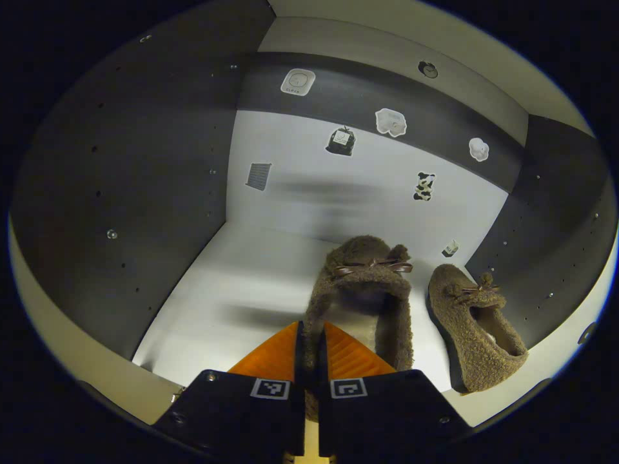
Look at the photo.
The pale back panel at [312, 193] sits 29.6 centimetres from the camera.
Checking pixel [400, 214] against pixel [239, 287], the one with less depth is pixel [239, 287].
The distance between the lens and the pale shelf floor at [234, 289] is 21.4 centimetres.
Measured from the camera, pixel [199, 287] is 19.9 centimetres away.
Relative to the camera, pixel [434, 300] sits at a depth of 22.4 centimetres.
